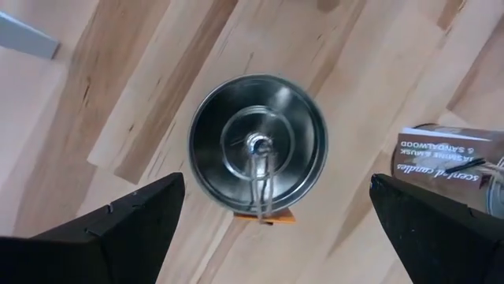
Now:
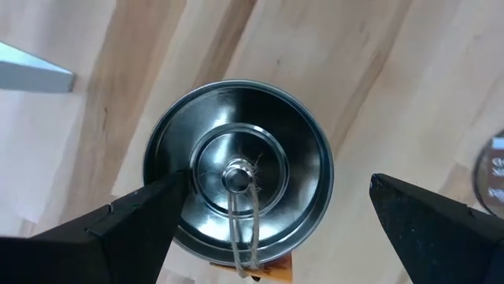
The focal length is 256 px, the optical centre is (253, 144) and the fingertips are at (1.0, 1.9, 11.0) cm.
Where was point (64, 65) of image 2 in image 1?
[50, 34]
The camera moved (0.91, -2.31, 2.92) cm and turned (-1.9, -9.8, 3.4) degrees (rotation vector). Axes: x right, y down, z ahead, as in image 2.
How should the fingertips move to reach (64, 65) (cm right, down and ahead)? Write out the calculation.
Match in image 1: (50, 34)
Lens distortion: small
With the camera's turn undone = (50, 34) rotated by (1.9, 9.8, -3.4) degrees = (106, 47)
Shift in x = 106 - 64 = 42 px
Pixels from centre = 106 - 253 = -147 px
Depth = (focal length × move right - pixels from centre × move ahead) / shift = (256 × 0.91 - (-147) × 2.92) / 42 = (232.96 - (-429.24)) / 42 = 662.2 / 42 = 15.8 cm
Right of the camera ≈ -11.8 cm
Down from the camera ≈ -5.0 cm
From the fingertips = (right, down, depth) - fingertips = (-11.8, -5.0, 15.8) - (1.0, 1.9, 11.0) = (-12.8, -6.9, 4.8) cm
Between the fingers? no
